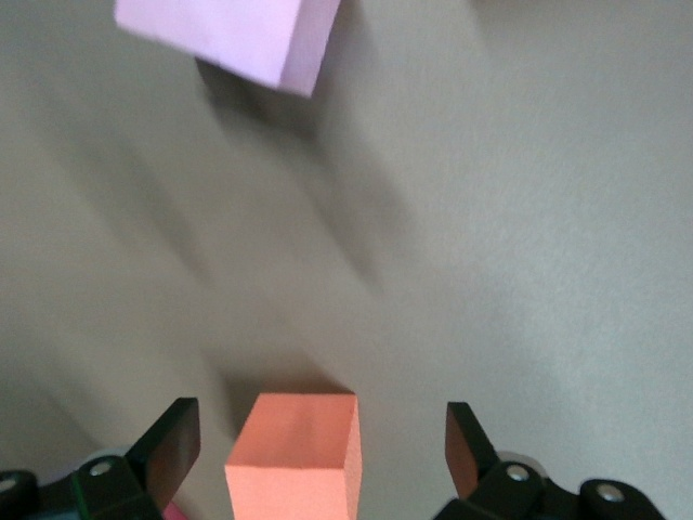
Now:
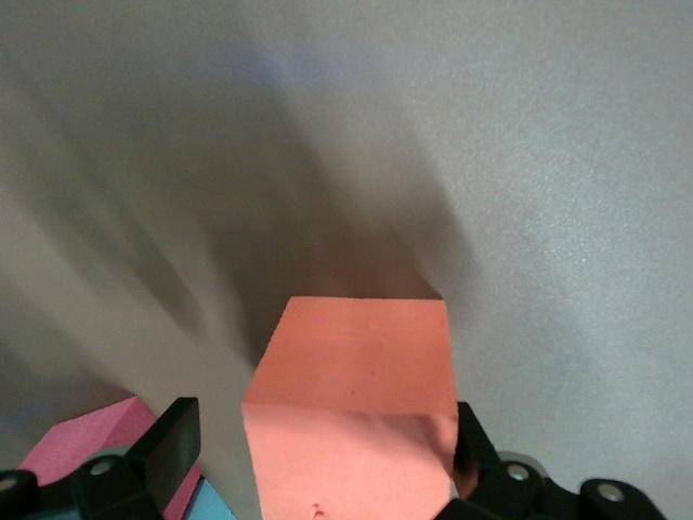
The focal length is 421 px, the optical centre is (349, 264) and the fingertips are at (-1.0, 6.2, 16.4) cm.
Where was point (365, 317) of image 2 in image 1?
[304, 408]
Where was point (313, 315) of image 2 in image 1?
[272, 407]
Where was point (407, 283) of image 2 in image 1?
[332, 385]
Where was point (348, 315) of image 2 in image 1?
[293, 407]
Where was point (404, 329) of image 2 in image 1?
[326, 416]
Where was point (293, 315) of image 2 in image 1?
[260, 407]
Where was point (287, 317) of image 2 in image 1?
[256, 408]
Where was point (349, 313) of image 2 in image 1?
[294, 405]
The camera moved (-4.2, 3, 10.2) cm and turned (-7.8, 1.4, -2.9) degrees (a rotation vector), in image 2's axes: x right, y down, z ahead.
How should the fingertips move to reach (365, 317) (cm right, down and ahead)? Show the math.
Same point in image 1: (304, 408)
Lens distortion: small
Without the rotation = (304, 408) rotated by (7.8, -1.4, 2.9) degrees = (290, 344)
Parallax in x = 290 - 365 = -75 px
Pixels from centre = 290 - 349 = -59 px
Depth = (focal length * move right - pixels from centre * move ahead) / parallax = (421 * (-4.2) - (-59) * 10.2) / (-75) = (-1768.2 - (-601.8)) / (-75) = -1166.4 / (-75) = 15.6 cm
Right of the camera = (x - centre x) * depth / focal length = (365 - 349) * 15.6 / 421 = 0.6 cm
Down from the camera = (y - centre y) * depth / focal length = (317 - 264) * 15.6 / 421 = 2.0 cm
Offset = (right, down, depth) - fingertips = (0.6, 2.0, 15.6) - (-1.0, 6.2, 16.4) = (1.6, -4.2, -0.8) cm
Would the fingertips close on that exact spot? no
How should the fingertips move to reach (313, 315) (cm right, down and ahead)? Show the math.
Same point in image 1: (272, 407)
Lens distortion: small
Without the rotation = (272, 407) rotated by (7.8, -1.4, 2.9) degrees = (259, 342)
Parallax in x = 259 - 313 = -54 px
Pixels from centre = 259 - 349 = -90 px
Depth = (focal length * move right - pixels from centre * move ahead) / parallax = (421 * (-4.2) - (-90) * 10.2) / (-54) = (-1768.2 - (-918)) / (-54) = -850.2 / (-54) = 15.7 cm
Right of the camera = (x - centre x) * depth / focal length = (313 - 349) * 15.7 / 421 = -1.3 cm
Down from the camera = (y - centre y) * depth / focal length = (315 - 264) * 15.7 / 421 = 1.9 cm
Offset = (right, down, depth) - fingertips = (-1.3, 1.9, 15.7) - (-1.0, 6.2, 16.4) = (-0.3, -4.3, -0.7) cm
Would the fingertips close on that exact spot? no
